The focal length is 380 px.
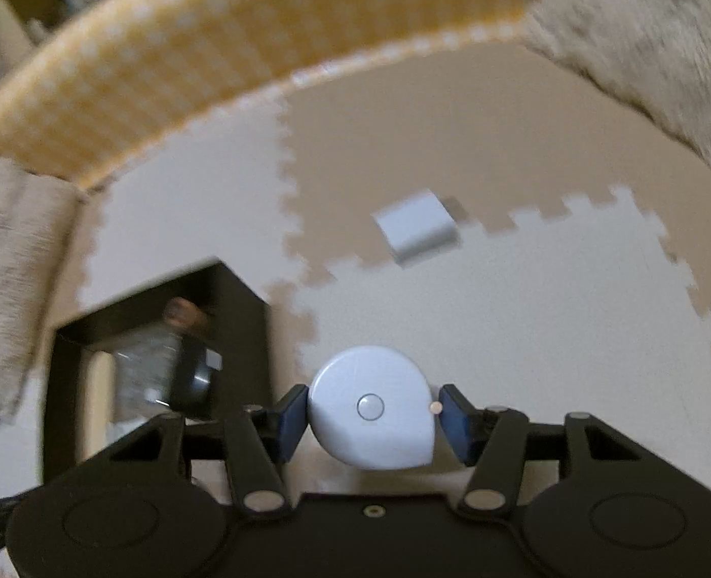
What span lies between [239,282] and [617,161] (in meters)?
0.33

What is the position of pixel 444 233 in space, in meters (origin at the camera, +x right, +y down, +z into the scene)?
(0.061, -0.038, 0.254)

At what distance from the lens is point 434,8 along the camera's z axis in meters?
0.35

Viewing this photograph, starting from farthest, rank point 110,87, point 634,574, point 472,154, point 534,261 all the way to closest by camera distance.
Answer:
point 110,87 → point 472,154 → point 534,261 → point 634,574

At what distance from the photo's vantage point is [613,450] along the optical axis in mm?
66

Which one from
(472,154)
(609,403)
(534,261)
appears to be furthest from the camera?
(472,154)

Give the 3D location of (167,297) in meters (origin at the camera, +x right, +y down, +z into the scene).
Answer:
(-0.137, 0.005, 0.250)

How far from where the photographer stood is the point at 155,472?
58 millimetres

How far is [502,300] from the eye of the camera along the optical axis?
23.6 centimetres

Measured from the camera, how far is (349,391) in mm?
133

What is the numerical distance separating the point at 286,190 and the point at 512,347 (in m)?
0.24

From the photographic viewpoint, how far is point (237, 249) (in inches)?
12.60

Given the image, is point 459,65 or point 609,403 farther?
point 459,65

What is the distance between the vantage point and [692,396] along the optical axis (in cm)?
16.5

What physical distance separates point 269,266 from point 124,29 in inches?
12.77

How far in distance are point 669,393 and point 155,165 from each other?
23.39 inches

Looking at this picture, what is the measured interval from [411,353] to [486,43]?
1.346 ft

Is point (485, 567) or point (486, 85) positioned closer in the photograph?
point (485, 567)

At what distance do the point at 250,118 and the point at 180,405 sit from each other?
0.35m

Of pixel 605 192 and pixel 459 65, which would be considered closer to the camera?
pixel 605 192

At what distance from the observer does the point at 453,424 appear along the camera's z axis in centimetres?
11.2

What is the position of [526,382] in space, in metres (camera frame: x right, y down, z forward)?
(0.103, 0.056, 0.207)

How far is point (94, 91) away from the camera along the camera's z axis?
335 mm
